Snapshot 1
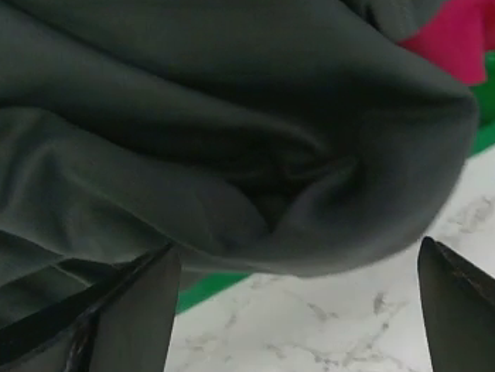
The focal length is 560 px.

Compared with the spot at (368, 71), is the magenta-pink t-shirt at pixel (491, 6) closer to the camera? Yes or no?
No
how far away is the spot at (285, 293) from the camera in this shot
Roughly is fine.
The estimated depth of the spot at (285, 293) from the camera is 31 centimetres.
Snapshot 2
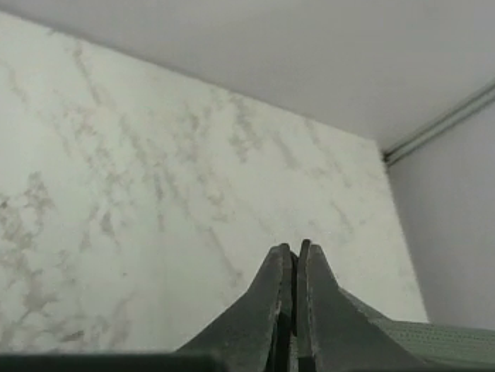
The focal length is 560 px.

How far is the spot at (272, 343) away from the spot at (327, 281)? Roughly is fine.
The segment joining the spot at (272, 343) and the spot at (327, 281) has a length of 3 centimetres.
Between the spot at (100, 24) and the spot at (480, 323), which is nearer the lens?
Weighing the spot at (480, 323) against the spot at (100, 24) for camera distance, the nearer is the spot at (100, 24).
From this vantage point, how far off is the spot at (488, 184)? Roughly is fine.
The camera sees the spot at (488, 184) at a depth of 98 centimetres.
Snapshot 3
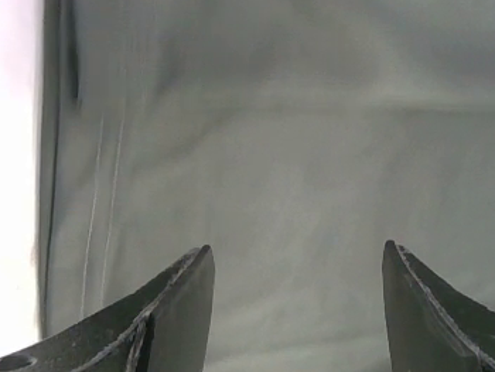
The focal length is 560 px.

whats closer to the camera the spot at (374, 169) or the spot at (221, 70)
Measured from the camera, the closer of the spot at (374, 169) and the spot at (221, 70) is the spot at (221, 70).
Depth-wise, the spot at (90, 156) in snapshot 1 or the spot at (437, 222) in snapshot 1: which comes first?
For the spot at (90, 156) in snapshot 1 versus the spot at (437, 222) in snapshot 1, closer to the camera is the spot at (90, 156) in snapshot 1.
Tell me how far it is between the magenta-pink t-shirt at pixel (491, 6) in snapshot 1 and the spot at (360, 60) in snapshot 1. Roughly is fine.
In the real scene, the magenta-pink t-shirt at pixel (491, 6) in snapshot 1 and the spot at (360, 60) in snapshot 1 are separated by 7 centimetres, point to point.
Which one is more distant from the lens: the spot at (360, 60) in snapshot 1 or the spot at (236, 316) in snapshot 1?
Between the spot at (360, 60) in snapshot 1 and the spot at (236, 316) in snapshot 1, the greater distance from the camera belongs to the spot at (236, 316) in snapshot 1.
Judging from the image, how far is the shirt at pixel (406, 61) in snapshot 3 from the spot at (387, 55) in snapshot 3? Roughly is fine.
The distance of the shirt at pixel (406, 61) in snapshot 3 from the spot at (387, 55) in snapshot 3 is about 1 centimetre.
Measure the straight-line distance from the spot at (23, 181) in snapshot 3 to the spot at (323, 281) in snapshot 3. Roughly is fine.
The real-world distance between the spot at (23, 181) in snapshot 3 and the spot at (323, 281) in snapshot 3 is approximately 14 centimetres.
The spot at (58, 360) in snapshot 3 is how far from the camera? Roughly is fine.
The estimated depth of the spot at (58, 360) in snapshot 3 from the camera is 8 centimetres.
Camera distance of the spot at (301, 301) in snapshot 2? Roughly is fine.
The distance between the lens and the spot at (301, 301) in snapshot 2 is 10 centimetres.
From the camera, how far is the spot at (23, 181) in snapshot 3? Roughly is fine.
The spot at (23, 181) in snapshot 3 appears at a camera distance of 18 centimetres.
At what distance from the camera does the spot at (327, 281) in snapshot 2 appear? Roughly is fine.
The depth of the spot at (327, 281) in snapshot 2 is 11 centimetres.
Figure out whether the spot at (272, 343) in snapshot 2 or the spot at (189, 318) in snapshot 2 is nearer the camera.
In the comparison between the spot at (189, 318) in snapshot 2 and the spot at (272, 343) in snapshot 2, the closer to the camera is the spot at (272, 343) in snapshot 2.
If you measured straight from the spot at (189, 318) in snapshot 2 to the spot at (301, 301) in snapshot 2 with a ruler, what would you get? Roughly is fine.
A straight line from the spot at (189, 318) in snapshot 2 to the spot at (301, 301) in snapshot 2 would be 58 centimetres long.
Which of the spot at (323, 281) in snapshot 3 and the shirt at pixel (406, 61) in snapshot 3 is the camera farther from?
Comparing the shirt at pixel (406, 61) in snapshot 3 and the spot at (323, 281) in snapshot 3, the more distant object is the spot at (323, 281) in snapshot 3.
